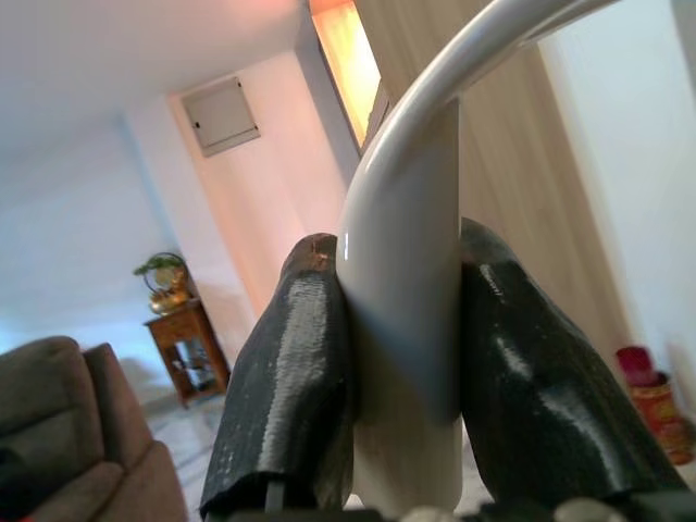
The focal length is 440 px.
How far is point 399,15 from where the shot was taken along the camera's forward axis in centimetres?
114.7

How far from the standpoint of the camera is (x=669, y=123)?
847 mm

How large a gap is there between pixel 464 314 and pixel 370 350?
1.6 centimetres

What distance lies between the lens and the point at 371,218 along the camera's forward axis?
6.5 centimetres

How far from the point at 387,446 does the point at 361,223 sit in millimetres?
39

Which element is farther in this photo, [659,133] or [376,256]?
[659,133]

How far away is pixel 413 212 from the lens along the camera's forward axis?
64 mm

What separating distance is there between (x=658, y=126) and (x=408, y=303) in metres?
1.033

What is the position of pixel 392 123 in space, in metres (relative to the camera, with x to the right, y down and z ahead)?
(0.006, -0.018, 0.062)

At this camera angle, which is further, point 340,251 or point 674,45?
point 674,45

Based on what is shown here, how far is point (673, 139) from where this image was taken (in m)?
0.846

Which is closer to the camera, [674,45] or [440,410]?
[440,410]

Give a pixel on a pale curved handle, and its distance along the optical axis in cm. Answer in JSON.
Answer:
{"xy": [405, 272], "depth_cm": 6.7}

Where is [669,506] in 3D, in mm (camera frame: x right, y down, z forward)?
(76, 61, 105)

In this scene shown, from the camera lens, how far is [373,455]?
2.99 inches

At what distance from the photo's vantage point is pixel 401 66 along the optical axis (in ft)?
3.781

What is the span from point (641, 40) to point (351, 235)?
3.460ft

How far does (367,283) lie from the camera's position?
6.8 centimetres
